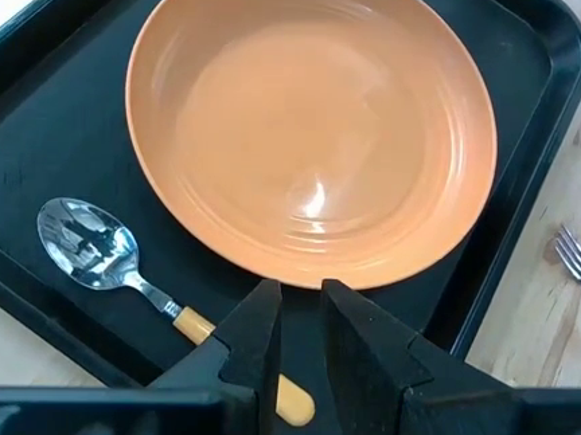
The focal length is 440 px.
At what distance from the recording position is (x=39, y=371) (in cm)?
23.0

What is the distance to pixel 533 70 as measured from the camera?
391mm

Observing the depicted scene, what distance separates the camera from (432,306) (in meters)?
0.298

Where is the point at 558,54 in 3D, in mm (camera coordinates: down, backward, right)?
(-142, -391, 232)

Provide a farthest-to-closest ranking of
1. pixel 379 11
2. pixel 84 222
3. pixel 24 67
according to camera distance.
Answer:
pixel 379 11 → pixel 24 67 → pixel 84 222

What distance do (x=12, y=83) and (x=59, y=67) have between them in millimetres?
32

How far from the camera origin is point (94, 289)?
24.4cm

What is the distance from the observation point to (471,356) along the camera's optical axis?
0.297m

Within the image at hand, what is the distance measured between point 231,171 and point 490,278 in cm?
18.5

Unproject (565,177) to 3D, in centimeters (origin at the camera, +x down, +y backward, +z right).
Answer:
(-3.2, -36.5, 22.2)

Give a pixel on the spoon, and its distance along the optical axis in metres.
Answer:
[85,242], 0.241 metres

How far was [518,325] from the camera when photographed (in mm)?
312

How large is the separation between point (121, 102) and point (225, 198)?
0.325 feet

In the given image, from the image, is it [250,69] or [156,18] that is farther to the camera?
[250,69]

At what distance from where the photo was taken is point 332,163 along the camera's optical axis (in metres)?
0.311

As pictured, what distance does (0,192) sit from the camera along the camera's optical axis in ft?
0.832

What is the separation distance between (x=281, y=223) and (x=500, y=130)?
206mm

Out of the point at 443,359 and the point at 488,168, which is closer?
the point at 443,359
